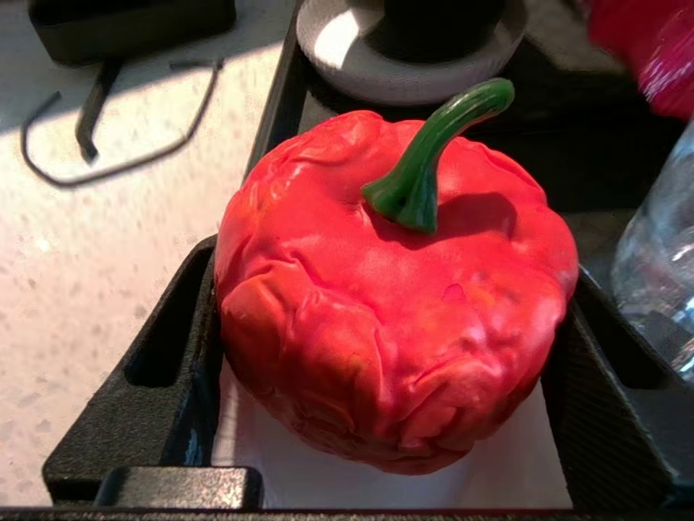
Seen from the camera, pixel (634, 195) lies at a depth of 20.7 cm.
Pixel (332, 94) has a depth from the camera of 25.7 cm.
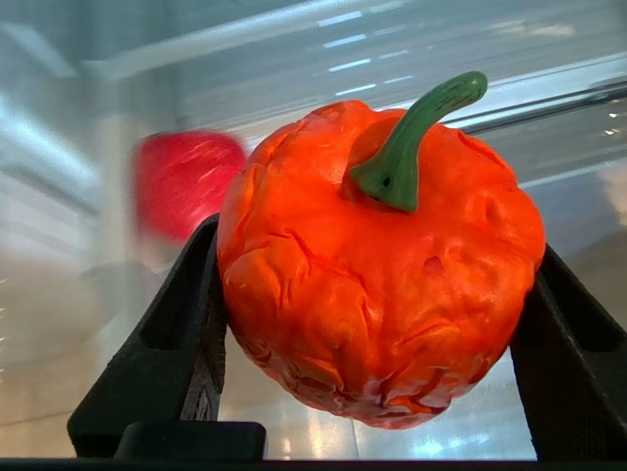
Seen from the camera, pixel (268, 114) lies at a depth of 35.8 cm.
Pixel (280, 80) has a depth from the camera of 35.8 cm.
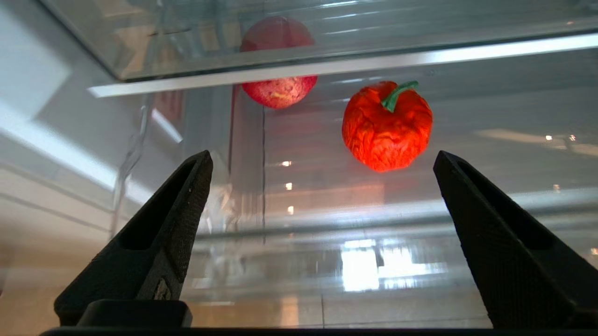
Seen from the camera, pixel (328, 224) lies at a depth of 33.2 cm.
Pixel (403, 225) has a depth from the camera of 32.6 cm.
